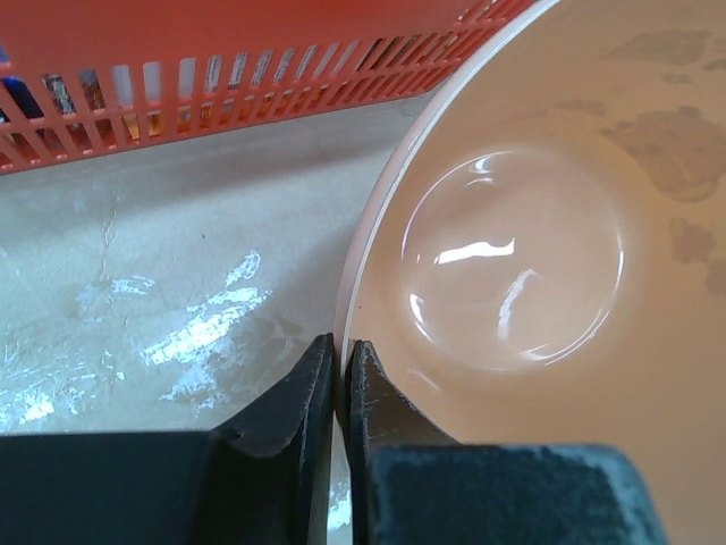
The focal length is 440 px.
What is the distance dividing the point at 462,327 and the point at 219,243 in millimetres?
202

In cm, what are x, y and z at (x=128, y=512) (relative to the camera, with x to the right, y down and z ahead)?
(-2.0, 2.0, 3.6)

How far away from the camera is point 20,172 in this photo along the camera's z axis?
0.913 feet

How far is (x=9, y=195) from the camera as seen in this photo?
27.3 cm

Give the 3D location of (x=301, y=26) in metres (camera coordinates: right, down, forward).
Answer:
(-0.037, -0.134, 0.237)

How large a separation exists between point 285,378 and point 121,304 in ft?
0.75

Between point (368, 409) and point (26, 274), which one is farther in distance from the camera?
point (26, 274)

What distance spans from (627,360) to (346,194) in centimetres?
24.4

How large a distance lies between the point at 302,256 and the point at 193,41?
16.7cm

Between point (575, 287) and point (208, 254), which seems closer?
point (575, 287)

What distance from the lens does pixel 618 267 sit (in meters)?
0.21

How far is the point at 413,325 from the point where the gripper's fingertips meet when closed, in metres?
0.04

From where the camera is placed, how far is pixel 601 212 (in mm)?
204

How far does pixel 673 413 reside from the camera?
0.624 feet

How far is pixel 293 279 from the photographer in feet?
1.10

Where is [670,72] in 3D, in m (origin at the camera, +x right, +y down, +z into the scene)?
(0.108, -0.073, 0.157)

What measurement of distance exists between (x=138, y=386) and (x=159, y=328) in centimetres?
3.8

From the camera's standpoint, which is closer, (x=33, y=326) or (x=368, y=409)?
(x=368, y=409)

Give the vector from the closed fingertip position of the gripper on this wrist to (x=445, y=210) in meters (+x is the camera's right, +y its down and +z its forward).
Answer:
(0.039, -0.051, 0.033)

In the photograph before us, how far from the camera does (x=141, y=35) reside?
0.644 feet

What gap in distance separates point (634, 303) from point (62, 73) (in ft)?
0.94

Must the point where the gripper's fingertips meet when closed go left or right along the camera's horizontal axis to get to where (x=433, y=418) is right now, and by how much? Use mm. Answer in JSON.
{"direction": "right", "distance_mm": 20}

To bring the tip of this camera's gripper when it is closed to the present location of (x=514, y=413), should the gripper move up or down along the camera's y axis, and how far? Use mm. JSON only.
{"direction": "down", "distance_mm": 35}

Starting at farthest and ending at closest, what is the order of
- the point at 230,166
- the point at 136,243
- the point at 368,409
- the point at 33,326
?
the point at 230,166, the point at 136,243, the point at 33,326, the point at 368,409

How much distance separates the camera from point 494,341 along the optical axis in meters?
0.20

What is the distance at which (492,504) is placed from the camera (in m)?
0.03

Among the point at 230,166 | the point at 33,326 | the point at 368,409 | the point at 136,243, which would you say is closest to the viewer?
the point at 368,409
